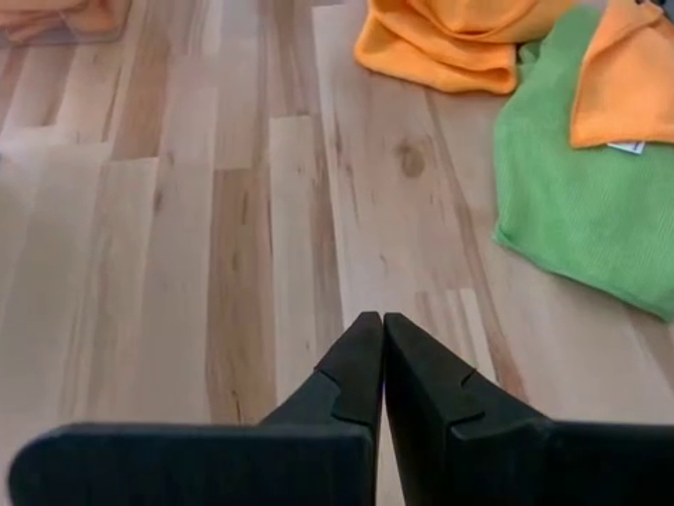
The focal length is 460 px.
Pixel (657, 179) is how far from the camera? Round it.
about 0.28 m

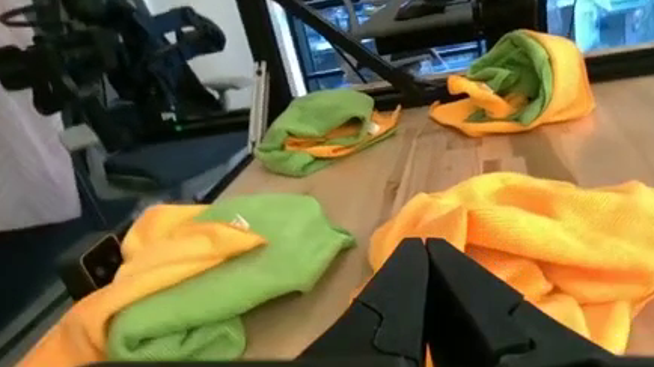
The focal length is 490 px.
Pixel (282, 176) is how far from the camera? Round it.
about 0.62 m

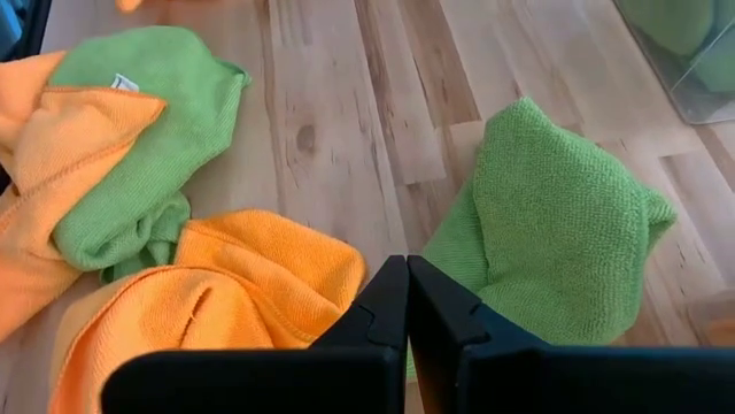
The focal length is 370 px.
Pixel (355, 286) is how far from the camera? Round it.
about 0.26 m

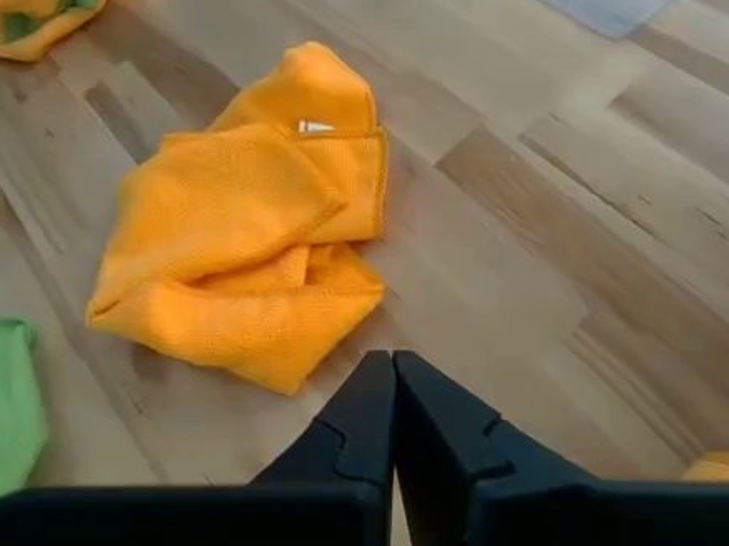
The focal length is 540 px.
Pixel (439, 141) is how far from the camera? Round it.
about 0.32 m

